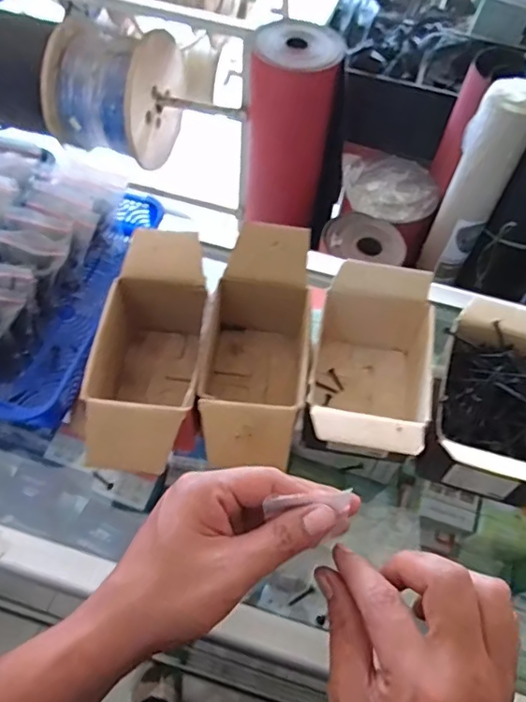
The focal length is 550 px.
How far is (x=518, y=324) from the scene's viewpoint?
0.47m

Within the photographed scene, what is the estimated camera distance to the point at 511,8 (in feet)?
5.26

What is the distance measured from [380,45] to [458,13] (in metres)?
0.55

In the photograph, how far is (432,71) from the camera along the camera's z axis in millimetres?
1521

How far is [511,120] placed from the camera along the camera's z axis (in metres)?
1.09

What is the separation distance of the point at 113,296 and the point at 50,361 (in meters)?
0.10

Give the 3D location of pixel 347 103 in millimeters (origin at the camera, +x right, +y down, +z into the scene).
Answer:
(209, -612, 1366)

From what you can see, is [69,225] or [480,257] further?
[480,257]

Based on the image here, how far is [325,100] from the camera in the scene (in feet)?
4.33

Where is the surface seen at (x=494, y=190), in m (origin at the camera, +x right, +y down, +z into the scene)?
(0.529, -0.366, 1.261)

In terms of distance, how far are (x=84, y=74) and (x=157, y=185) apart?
495 mm

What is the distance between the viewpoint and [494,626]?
273 millimetres

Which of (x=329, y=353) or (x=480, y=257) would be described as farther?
(x=480, y=257)

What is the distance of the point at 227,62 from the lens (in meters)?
2.01

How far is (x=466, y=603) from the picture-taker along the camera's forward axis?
0.27 m

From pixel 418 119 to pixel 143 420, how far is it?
4.843 ft

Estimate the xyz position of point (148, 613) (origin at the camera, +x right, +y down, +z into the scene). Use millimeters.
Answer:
(-58, 132, 278)

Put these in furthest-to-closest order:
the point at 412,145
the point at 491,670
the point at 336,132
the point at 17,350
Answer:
1. the point at 412,145
2. the point at 336,132
3. the point at 17,350
4. the point at 491,670

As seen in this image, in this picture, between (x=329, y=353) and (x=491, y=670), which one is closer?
(x=491, y=670)

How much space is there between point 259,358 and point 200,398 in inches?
4.54

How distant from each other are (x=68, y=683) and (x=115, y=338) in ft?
0.91

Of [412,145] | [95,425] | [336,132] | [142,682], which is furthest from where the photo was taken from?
[412,145]

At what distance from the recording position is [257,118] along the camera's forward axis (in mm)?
1327
